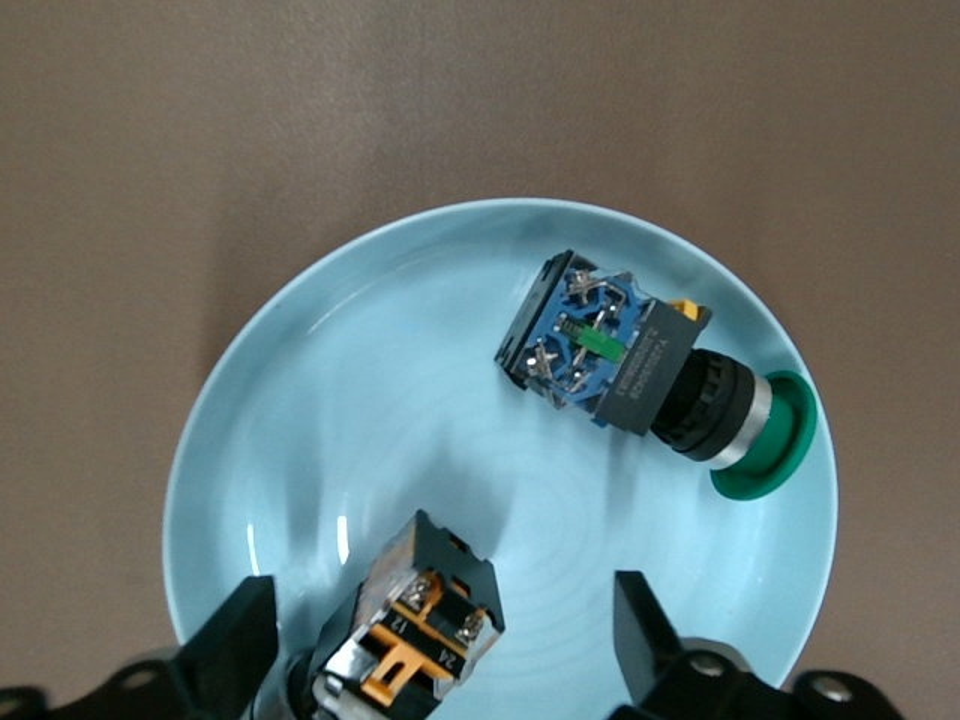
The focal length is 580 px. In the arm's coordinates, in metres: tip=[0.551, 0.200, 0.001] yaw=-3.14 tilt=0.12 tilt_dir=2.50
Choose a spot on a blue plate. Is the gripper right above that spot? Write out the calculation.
Blue plate: at (357, 405)
Where the gripper would land: (448, 586)
Offset right in the picture ~ -0.023 m
Offset up in the picture ~ 0.052 m
Picture right, in the arm's axes = (cos(yaw), sin(yaw)) = (cos(-3.14), sin(-3.14)) = (-1.000, -0.002)
Picture up, in the arm's axes = (-sin(yaw), cos(yaw)) = (0.002, -1.000)
Move = offset right * picture right + offset up * picture up = -0.023 * (-1.000, -0.002) + 0.052 * (0.002, -1.000) = (0.023, -0.052) m
Target = tip + move = (0.551, 0.200) + (0.023, -0.052) = (0.574, 0.148) m
Distance to move = sqrt(0.023**2 + (-0.052)**2) = 0.057 m
Lined up (within 0.02 m)? 0.057 >= 0.02, so no
